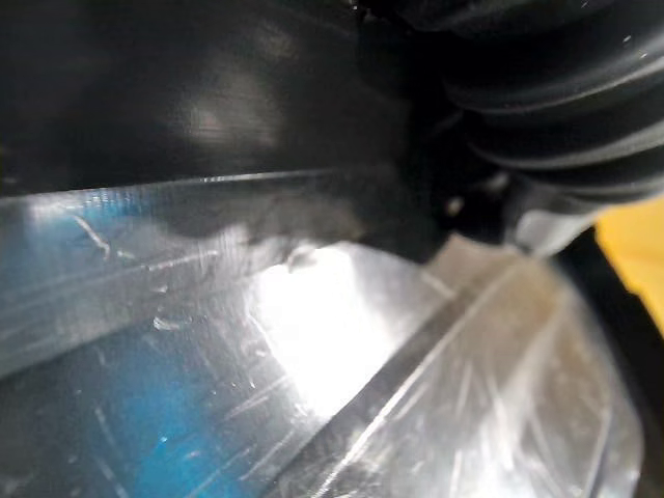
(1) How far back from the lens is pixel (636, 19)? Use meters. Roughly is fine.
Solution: 0.07 m
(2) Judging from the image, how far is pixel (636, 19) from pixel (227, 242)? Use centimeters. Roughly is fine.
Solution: 10 cm
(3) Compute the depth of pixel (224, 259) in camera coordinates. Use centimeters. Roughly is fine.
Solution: 6 cm
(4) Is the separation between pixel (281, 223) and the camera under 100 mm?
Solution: yes
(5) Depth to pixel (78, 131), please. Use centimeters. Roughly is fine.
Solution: 5 cm
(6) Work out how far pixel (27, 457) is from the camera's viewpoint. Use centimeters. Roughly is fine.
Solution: 4 cm
